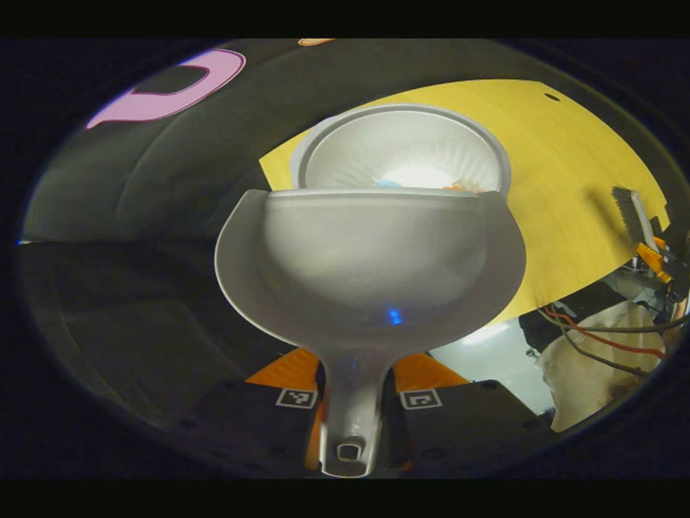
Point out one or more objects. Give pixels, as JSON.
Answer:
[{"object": "grey dustpan", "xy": [370, 266]}, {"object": "white garbage bin", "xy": [402, 147]}, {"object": "broom", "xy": [628, 216]}]

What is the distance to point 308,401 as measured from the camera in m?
0.069

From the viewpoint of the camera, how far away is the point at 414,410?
0.060m

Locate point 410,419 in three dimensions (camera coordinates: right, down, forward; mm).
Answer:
(20, 60, 55)

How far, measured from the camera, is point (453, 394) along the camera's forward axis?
0.065m

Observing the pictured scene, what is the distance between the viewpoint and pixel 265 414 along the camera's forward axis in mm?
57

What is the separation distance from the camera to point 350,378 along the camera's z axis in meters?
0.097

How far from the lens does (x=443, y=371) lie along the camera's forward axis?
0.092 meters

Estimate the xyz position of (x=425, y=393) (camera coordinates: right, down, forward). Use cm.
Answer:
(3.0, 5.9, 6.9)

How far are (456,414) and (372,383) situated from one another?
0.157ft

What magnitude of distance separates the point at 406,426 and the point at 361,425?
40mm

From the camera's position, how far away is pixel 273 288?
15.7 centimetres

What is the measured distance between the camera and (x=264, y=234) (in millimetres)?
169

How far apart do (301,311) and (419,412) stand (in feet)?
0.352

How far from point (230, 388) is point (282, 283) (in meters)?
0.096
